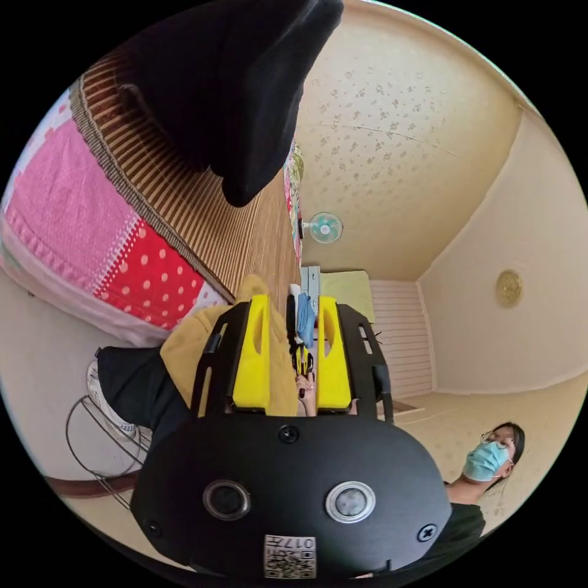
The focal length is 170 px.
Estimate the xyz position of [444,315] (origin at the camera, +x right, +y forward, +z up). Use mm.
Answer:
(2687, 2523, -281)

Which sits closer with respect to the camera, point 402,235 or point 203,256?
point 203,256

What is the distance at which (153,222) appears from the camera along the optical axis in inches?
4.99

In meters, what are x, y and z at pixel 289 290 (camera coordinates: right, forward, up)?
(-0.062, 1.180, 0.067)

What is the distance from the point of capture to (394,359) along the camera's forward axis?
2.936m

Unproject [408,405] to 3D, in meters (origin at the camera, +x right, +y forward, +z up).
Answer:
(1.728, 2.109, -1.666)

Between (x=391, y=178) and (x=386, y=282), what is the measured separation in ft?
7.789

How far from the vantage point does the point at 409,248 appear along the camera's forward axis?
101.63 inches

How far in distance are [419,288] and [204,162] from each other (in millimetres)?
4235

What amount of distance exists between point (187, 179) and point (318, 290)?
2871mm

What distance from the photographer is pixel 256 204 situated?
18.05 inches

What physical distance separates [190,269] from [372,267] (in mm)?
3425

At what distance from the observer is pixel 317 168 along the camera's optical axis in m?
1.563

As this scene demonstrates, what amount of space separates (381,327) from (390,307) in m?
0.498

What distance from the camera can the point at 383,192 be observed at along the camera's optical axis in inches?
68.75

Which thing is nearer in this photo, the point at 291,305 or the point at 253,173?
the point at 253,173

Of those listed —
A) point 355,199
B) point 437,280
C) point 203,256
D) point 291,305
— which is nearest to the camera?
point 203,256

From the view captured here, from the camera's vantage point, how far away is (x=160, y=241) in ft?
0.469

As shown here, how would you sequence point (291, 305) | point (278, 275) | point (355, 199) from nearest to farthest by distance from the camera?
point (278, 275), point (291, 305), point (355, 199)

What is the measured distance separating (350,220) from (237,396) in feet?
8.402

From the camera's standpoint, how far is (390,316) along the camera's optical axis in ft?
10.621

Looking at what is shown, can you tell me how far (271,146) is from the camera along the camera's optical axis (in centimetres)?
14.5

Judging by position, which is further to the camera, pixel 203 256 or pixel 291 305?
pixel 291 305
